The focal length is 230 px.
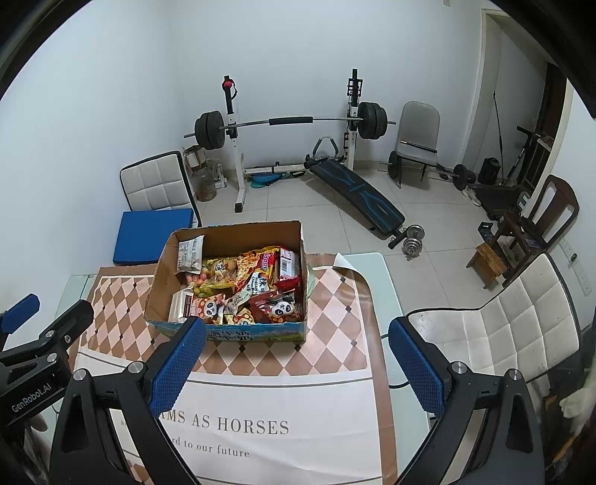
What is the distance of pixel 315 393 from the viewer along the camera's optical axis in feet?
1.389

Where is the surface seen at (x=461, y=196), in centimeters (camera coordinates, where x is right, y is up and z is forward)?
(196.4, 68.3, 215.5)

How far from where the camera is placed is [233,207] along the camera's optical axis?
204.7 centimetres

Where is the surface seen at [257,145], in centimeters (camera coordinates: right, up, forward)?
(-37.9, 103.8, 201.1)

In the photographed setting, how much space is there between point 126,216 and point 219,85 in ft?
4.364

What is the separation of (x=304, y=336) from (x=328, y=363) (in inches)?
3.41

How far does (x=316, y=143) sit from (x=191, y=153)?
1.190 m

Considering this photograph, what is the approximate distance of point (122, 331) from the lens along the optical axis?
50.7cm

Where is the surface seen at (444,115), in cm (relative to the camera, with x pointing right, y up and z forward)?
(159.6, 148.9, 175.7)

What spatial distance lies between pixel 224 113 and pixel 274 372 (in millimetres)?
2053

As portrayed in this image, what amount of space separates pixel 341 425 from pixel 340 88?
2.217m

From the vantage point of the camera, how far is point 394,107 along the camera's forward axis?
175.1cm

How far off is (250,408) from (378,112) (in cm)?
203.0

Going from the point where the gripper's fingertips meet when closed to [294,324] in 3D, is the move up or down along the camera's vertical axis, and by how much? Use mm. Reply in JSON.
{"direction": "down", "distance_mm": 96}

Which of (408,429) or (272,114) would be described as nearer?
(408,429)

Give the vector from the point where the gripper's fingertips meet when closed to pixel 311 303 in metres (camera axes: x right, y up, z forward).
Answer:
(0.035, -0.089, 0.432)

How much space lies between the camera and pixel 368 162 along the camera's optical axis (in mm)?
2341

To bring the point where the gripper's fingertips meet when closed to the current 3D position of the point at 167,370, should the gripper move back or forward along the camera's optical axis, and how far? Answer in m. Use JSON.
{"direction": "back", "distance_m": 0.052}

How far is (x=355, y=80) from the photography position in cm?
136.9

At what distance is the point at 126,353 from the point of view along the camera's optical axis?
46.6 centimetres

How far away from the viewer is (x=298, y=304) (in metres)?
0.535

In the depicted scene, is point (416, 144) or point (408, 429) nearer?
point (408, 429)

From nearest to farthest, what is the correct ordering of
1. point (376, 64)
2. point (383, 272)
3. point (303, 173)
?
point (383, 272) → point (376, 64) → point (303, 173)

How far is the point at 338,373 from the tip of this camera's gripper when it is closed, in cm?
40.2

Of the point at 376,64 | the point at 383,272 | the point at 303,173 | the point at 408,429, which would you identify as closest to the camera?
the point at 408,429

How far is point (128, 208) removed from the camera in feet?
3.622

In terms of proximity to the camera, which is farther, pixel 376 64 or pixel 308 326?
pixel 376 64
